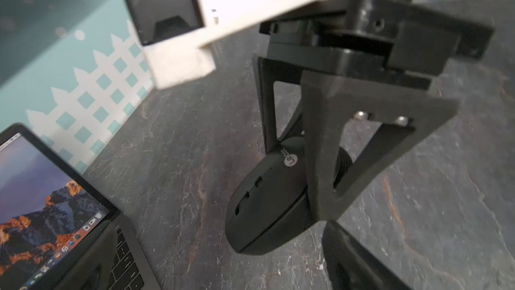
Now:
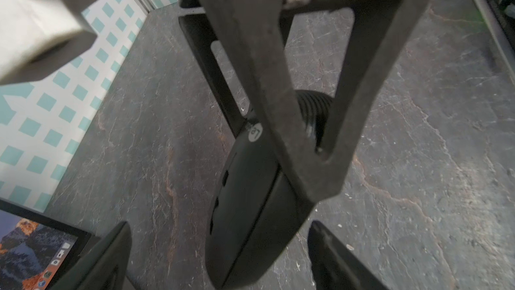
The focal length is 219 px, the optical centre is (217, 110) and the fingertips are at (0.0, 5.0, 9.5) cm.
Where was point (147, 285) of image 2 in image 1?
[165, 276]
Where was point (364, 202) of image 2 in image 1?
[400, 263]
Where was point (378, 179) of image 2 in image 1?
[420, 244]
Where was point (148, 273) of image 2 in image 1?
[168, 265]
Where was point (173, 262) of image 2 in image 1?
[194, 262]
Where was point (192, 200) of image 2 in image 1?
[221, 209]
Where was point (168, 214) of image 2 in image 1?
[195, 215]
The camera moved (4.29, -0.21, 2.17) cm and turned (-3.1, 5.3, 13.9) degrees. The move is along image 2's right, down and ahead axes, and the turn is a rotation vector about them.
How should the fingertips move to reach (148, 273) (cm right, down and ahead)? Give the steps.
In image 1: (168, 265)
Lens distortion: small, but non-square pixels can throw off triangulation
Depth by eye ≈ 29.0 cm
Right of the camera ≈ -9.1 cm
Down from the camera ≈ 20.2 cm
Offset = (right, down, depth) − fingertips = (-9.1, 20.2, 29.0) − (0.0, 5.0, 9.5) = (-9.1, 15.2, 19.5) cm
Between the fingers? no
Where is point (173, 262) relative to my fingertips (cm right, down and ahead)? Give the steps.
In image 1: (194, 262)
Lens distortion: small, but non-square pixels can throw off triangulation
Depth by eye ≈ 28.3 cm
Right of the camera ≈ -5.7 cm
Down from the camera ≈ 18.3 cm
Offset = (right, down, depth) − fingertips = (-5.7, 18.3, 28.3) − (0.0, 5.0, 9.5) = (-5.7, 13.3, 18.8) cm
Between the fingers? no
